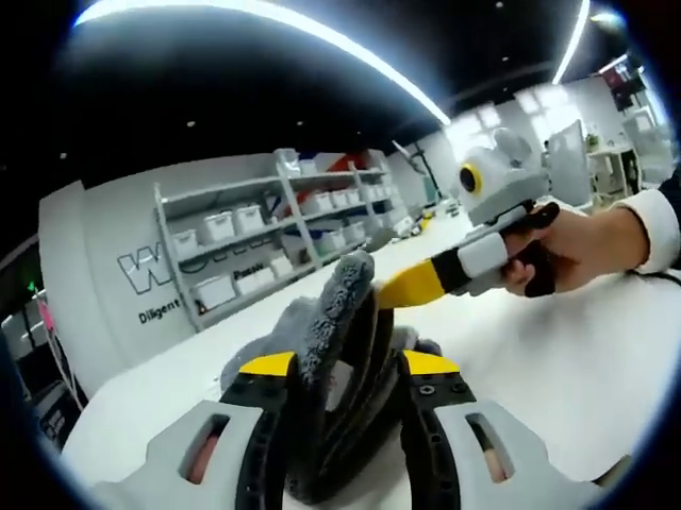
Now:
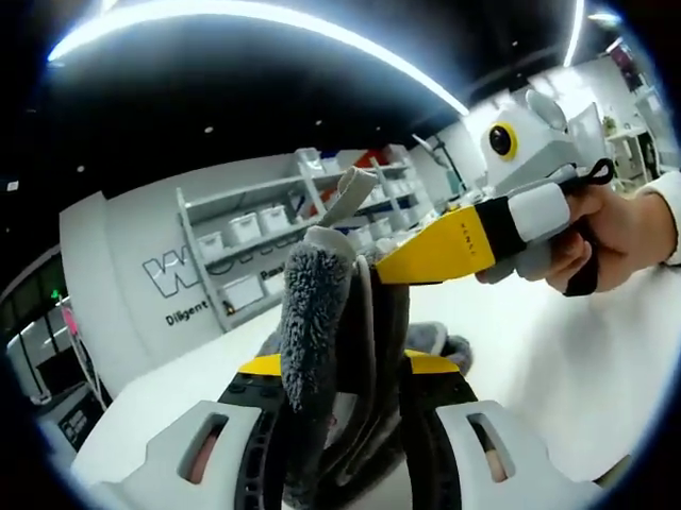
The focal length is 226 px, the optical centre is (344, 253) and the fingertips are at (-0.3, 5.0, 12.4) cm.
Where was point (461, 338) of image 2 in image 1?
[432, 342]
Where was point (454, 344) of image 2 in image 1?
[427, 347]
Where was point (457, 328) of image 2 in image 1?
[424, 332]
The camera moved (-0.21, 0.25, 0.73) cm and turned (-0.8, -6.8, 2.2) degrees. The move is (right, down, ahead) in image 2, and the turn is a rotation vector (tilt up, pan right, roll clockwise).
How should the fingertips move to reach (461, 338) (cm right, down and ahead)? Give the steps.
In image 1: (432, 342)
Lens distortion: too large to triangulate
Depth ~ 17.0 cm
Right of the camera ~ 10.3 cm
Down from the camera ~ 7.5 cm
From the fingertips = (right, down, depth) - fingertips = (10.3, 7.5, 17.0) - (-0.3, 5.0, 12.4) = (10.6, 2.5, 4.6) cm
Would the fingertips close on that exact spot? no
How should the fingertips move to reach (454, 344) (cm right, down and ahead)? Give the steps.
In image 1: (427, 347)
Lens distortion: too large to triangulate
Depth ~ 16.6 cm
Right of the camera ~ 9.4 cm
Down from the camera ~ 7.8 cm
From the fingertips = (right, down, depth) - fingertips = (9.4, 7.8, 16.6) - (-0.3, 5.0, 12.4) = (9.7, 2.8, 4.2) cm
Would the fingertips close on that exact spot? no
